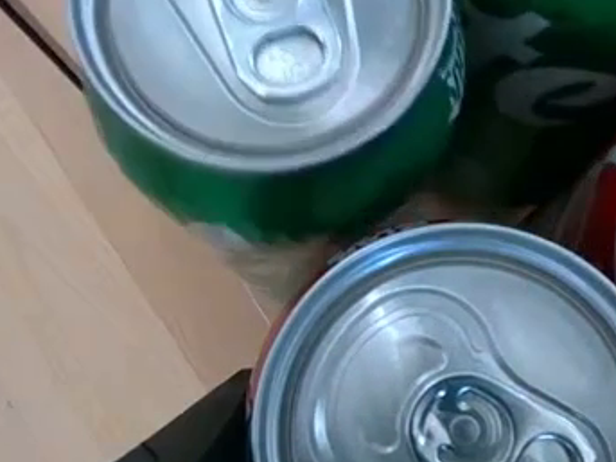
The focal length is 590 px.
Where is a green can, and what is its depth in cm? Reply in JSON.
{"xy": [259, 90], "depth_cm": 8.1}
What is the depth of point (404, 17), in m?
0.083
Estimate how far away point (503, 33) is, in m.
0.106
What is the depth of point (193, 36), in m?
0.081
